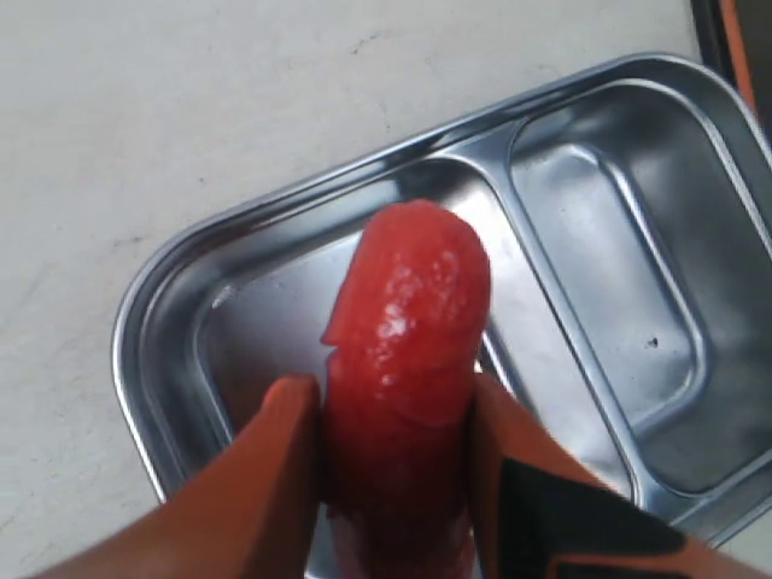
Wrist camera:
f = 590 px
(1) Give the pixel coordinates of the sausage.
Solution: 409,290
